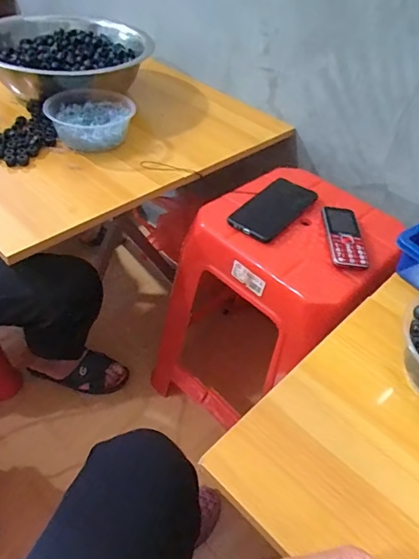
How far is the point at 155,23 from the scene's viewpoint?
97.5 centimetres

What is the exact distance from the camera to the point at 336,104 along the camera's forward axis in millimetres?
783

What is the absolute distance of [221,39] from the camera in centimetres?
88.9

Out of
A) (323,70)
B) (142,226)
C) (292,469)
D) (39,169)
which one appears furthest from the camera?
(142,226)

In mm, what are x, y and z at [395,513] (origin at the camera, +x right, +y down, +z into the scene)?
(154, 194, 362)

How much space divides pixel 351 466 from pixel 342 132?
0.606 m

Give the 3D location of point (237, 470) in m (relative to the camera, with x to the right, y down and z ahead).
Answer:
(0.023, 0.158, 0.363)

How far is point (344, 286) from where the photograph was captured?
23.61 inches

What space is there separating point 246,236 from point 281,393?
27.8 cm

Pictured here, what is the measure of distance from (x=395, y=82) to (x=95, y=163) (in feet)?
1.628

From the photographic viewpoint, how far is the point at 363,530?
0.345 metres

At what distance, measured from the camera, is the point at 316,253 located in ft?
2.072

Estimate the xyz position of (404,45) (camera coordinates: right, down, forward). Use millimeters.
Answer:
(294, -351, 659)

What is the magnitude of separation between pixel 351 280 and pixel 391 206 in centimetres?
26.3

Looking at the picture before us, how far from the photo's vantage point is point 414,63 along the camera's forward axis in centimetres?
65.9

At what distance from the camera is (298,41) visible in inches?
30.76

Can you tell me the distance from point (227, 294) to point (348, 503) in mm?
671

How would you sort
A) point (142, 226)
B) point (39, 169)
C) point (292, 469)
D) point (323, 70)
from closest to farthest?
point (292, 469) → point (39, 169) → point (323, 70) → point (142, 226)

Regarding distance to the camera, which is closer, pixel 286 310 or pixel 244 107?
pixel 286 310

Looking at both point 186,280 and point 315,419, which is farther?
point 186,280

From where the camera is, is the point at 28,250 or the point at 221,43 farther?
the point at 221,43

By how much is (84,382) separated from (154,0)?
33.12 inches

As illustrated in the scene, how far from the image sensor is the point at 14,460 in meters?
0.899
